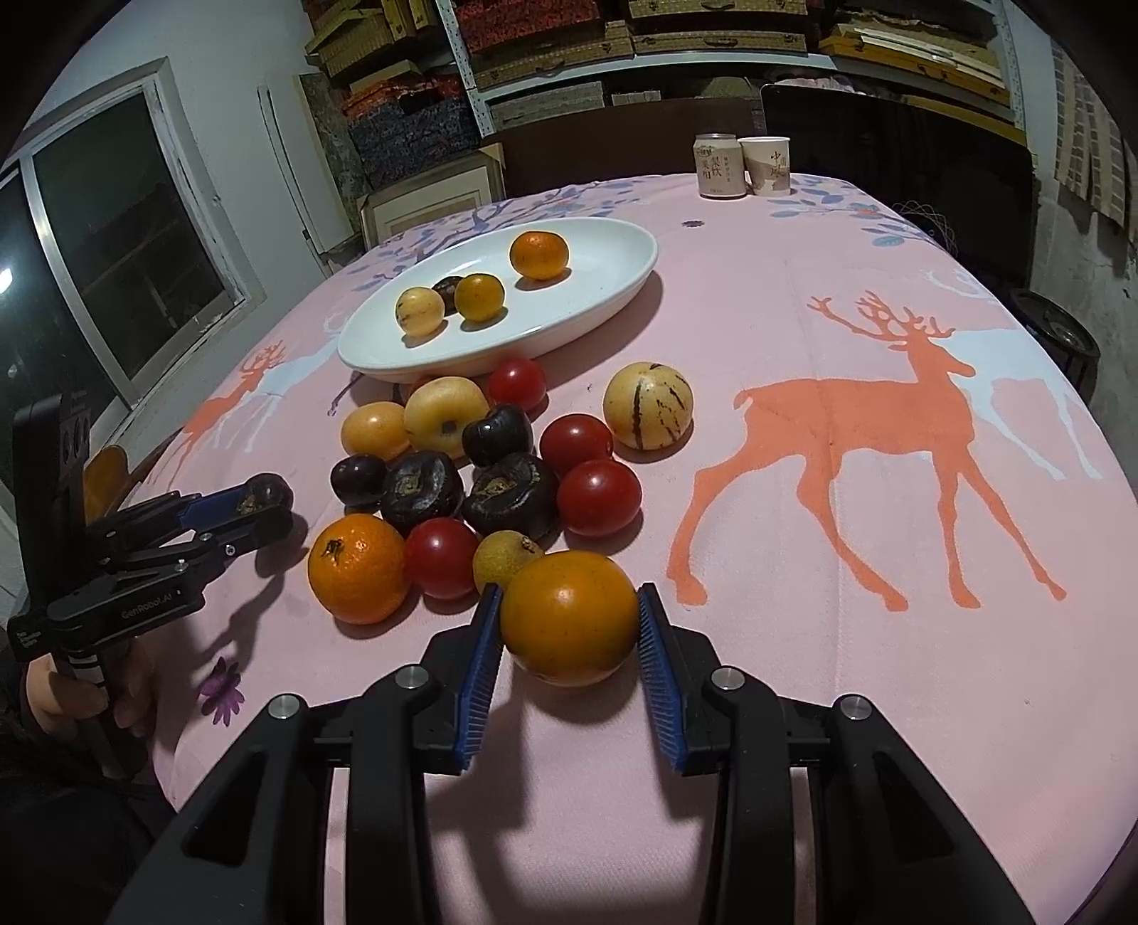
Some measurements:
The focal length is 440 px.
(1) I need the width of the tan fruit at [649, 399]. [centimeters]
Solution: 3.9 centimeters
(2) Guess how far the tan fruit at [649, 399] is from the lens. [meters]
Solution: 0.176 meters
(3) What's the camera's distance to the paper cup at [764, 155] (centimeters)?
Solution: 40.0 centimeters
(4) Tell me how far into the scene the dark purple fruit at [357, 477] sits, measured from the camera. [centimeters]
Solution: 19.7 centimeters
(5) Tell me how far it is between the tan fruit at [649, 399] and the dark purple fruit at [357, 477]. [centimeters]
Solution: 14.2 centimeters
